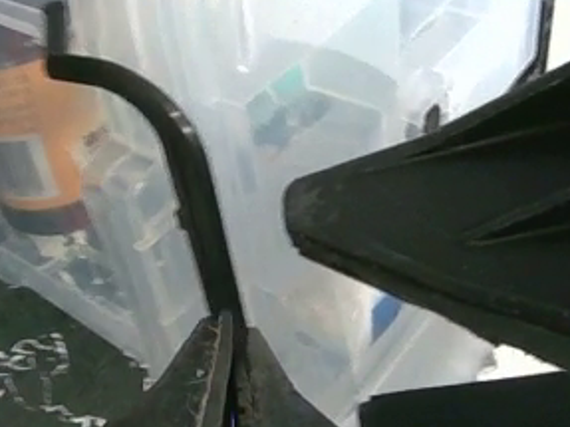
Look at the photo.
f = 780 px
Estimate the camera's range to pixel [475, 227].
About 132 millimeters.

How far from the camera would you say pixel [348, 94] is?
About 167 millimeters.

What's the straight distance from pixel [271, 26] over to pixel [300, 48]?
About 11 millimeters.

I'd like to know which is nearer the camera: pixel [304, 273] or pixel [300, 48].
Pixel [300, 48].

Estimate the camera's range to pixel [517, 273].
About 125 millimeters.

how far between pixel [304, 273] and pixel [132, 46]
About 70 millimeters.

